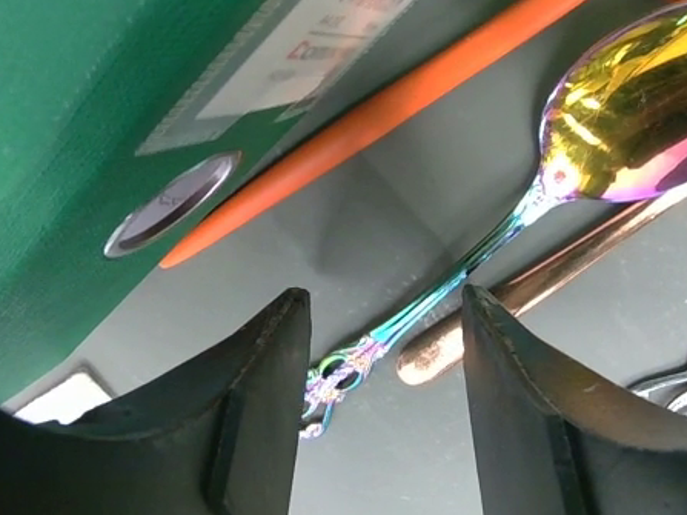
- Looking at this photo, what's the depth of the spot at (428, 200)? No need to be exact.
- 0.14 m
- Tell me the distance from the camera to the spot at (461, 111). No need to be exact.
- 0.13 m
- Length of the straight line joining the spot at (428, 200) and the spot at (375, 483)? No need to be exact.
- 0.09 m
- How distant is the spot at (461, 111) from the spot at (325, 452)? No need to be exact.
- 0.11 m
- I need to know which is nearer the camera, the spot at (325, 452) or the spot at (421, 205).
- the spot at (421, 205)
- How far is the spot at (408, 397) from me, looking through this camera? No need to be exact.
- 0.17 m
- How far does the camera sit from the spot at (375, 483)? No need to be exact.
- 0.19 m
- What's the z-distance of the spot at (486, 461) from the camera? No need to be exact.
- 0.12 m
